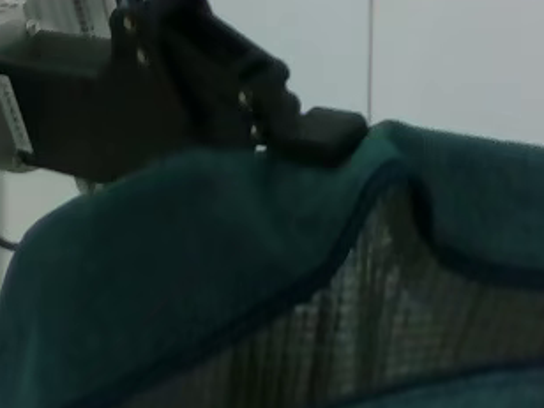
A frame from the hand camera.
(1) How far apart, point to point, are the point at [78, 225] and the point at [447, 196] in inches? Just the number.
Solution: 3.7
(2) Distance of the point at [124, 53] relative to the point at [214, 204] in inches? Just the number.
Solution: 4.2
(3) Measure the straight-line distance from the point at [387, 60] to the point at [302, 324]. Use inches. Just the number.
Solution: 17.1
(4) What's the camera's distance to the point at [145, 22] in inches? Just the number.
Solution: 13.6
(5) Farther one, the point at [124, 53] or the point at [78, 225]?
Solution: point at [124, 53]
